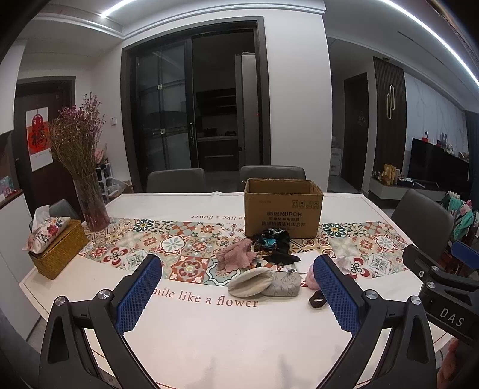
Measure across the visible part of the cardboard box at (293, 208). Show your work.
Actual size ~ 22.7 cm
Opposite edges: (244, 207), (321, 209)
Size in the image = sqrt((321 - 244)**2 + (209 - 207)**2) = 77 px
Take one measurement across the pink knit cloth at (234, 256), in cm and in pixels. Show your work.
Actual size ~ 6.6 cm
Opposite edges: (230, 245), (240, 268)
Size in the image = sqrt((240 - 230)**2 + (268 - 245)**2) = 25 px
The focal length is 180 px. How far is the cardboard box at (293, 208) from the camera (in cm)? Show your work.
Depth = focal length * actual size / size in the image = 180 * 22.7 / 77 = 53.1 cm
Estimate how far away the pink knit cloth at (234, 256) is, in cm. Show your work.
Depth = focal length * actual size / size in the image = 180 * 6.6 / 25 = 47.5 cm
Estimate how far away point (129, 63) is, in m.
1.336
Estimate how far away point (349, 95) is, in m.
2.666
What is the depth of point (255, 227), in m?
0.558
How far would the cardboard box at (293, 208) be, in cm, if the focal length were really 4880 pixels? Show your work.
Depth = focal length * actual size / size in the image = 4880 * 22.7 / 77 = 1438.6 cm
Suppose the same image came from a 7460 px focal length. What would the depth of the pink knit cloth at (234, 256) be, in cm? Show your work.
Depth = focal length * actual size / size in the image = 7460 * 6.6 / 25 = 1969.4 cm
